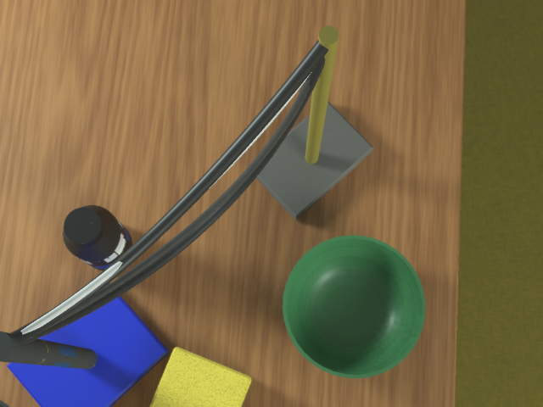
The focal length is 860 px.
Measured from the camera, the surface at [254, 330] is 766mm away.
Between the surface at [502, 209] and the bottle at pixel [95, 236], the one lying at greater depth is the surface at [502, 209].
The z-distance from the camera to the bowl at pixel [354, 306] is 766mm.
Seen from the camera, the surface at [47, 76] lies further off than the surface at [21, 345] by about 290mm.
The straight-line distance between the surface at [175, 121] and the bottle at pixel [95, 236] is 169mm.
Of the surface at [175, 121] and the surface at [213, 214], the camera is farther from the surface at [175, 121].
The distance between the lens and the surface at [317, 283] is 766mm.
